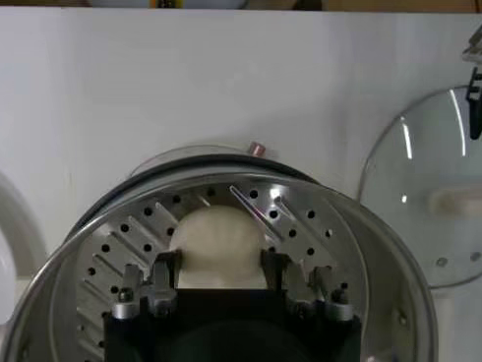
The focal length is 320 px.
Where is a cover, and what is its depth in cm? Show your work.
Position in the image: (440, 187)
Opposite edges: (438, 91), (438, 287)
Apparent span = 287 − 91 = 196 px
Physical span ≈ 27.8 cm
Depth = focal length × physical span ÷ apparent span = 320 × 27.8 ÷ 196 = 45.4 cm
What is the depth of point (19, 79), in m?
0.350
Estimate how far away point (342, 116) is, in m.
0.402
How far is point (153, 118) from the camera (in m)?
0.376
